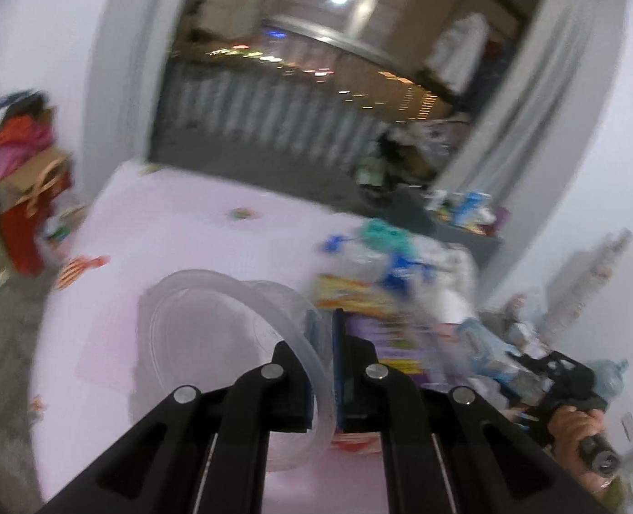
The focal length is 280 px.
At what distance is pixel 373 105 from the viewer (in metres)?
2.092

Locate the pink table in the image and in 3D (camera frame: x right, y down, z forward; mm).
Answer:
(179, 214), at (-236, -70, 435)

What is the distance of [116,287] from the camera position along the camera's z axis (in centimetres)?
28.4

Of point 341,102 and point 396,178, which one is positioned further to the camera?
point 341,102

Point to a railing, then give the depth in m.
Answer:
(279, 110), 2.099 m

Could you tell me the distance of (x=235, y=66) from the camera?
5.957 ft

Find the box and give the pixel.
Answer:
[483, 342]

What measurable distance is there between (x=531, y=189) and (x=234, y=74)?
90.64 inches

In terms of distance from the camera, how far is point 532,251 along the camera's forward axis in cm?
120.4

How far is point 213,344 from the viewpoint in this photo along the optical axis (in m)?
0.137

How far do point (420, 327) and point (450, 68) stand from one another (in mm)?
1889

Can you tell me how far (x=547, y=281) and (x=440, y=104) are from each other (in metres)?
1.720

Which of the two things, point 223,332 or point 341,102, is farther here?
point 341,102

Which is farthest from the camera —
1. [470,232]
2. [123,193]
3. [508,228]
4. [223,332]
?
[508,228]

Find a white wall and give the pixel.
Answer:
[620,187]

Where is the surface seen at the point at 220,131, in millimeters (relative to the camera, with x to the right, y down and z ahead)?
(-843, -1088, 2160)

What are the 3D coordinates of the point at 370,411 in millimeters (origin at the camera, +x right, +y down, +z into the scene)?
(14, 42, 66)

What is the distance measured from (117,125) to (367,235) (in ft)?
3.726

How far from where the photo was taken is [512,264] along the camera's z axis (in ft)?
4.210

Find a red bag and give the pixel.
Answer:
[28, 214]

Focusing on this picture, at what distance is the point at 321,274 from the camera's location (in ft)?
1.451

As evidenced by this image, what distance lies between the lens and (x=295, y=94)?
202.3 centimetres

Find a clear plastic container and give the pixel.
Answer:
(233, 337)
